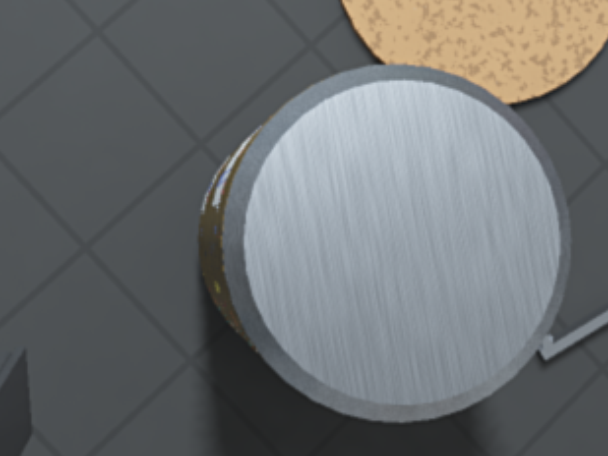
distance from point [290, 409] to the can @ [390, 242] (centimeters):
12.1
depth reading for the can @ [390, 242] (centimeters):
22.5
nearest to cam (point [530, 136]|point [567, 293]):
point [530, 136]
